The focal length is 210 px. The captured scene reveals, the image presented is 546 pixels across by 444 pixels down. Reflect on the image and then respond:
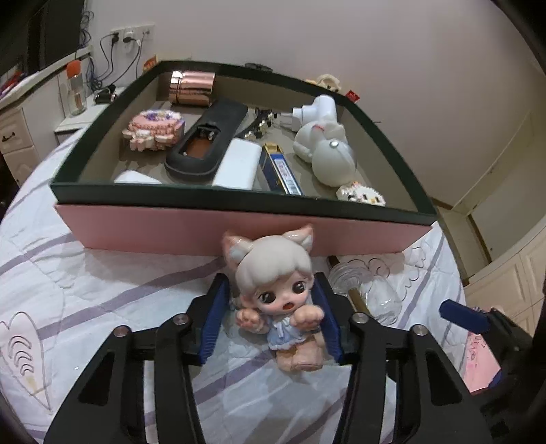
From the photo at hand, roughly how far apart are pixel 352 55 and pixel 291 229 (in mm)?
1159

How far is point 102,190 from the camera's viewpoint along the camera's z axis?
72 mm

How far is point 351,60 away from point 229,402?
1256 mm

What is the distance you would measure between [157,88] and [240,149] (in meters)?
0.19

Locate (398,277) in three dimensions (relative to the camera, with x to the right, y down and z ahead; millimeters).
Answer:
(123, 50, 166)

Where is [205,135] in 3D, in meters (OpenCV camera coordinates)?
(-0.058, -0.083, 0.178)

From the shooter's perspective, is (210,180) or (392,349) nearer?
(392,349)

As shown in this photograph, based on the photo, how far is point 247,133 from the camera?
0.19 meters

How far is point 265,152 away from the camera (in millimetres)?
172

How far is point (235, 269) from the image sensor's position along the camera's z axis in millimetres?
104

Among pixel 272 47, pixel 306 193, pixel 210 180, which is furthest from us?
pixel 272 47

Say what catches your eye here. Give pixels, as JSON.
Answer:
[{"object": "white quilted bed", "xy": [85, 290]}]

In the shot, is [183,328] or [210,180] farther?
[210,180]

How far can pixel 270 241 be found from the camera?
3.95 inches

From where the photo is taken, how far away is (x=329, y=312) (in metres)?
0.08

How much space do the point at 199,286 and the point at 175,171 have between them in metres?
0.09

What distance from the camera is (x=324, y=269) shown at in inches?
5.83

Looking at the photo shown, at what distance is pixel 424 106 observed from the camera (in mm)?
969
